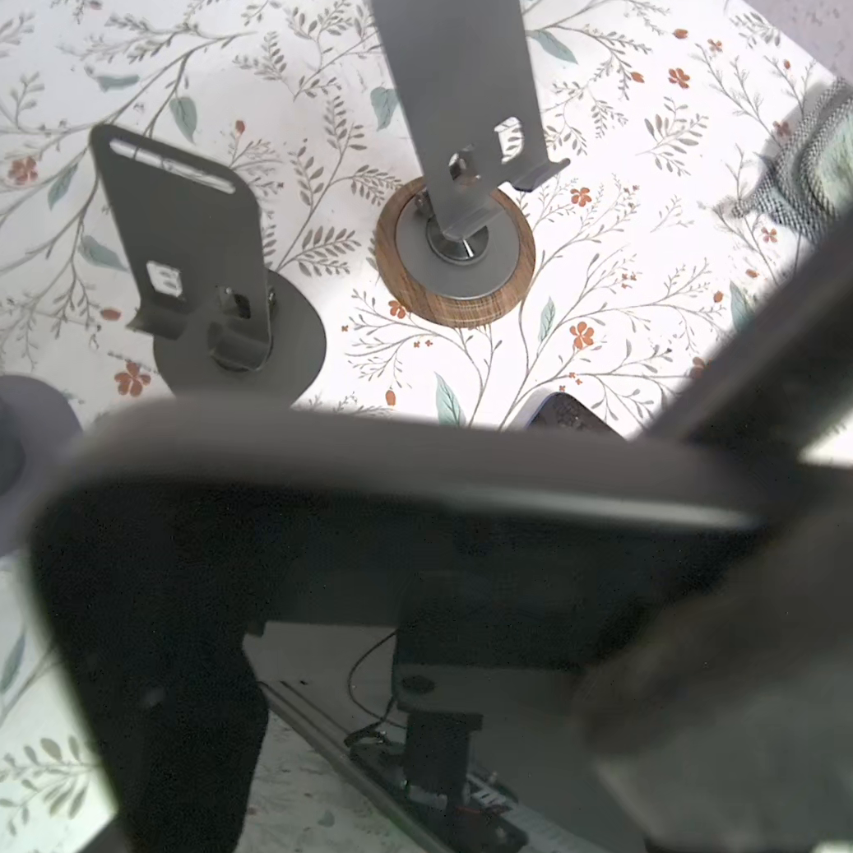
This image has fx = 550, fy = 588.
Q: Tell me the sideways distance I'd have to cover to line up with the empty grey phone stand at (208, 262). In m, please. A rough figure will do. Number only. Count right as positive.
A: -0.09
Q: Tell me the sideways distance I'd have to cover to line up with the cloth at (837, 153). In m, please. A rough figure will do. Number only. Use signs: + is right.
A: +0.25
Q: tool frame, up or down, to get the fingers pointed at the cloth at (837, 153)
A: up
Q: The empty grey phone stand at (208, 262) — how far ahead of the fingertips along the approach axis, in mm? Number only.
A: 154
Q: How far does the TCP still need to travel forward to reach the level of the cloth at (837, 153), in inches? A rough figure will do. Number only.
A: 13
